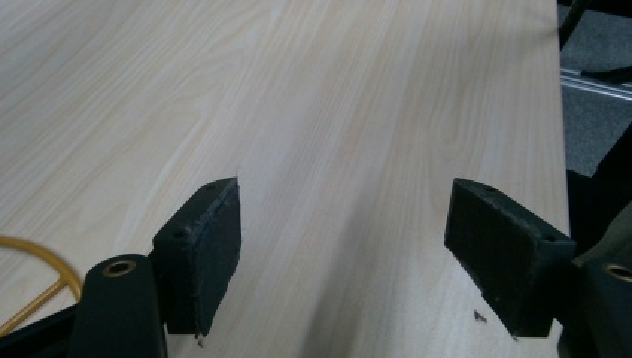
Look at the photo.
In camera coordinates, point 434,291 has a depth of 0.162 m.
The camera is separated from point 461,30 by 0.268 m.
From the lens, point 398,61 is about 0.247 m away.
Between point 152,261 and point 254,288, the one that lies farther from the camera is point 254,288.
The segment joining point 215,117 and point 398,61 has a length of 0.142 m.
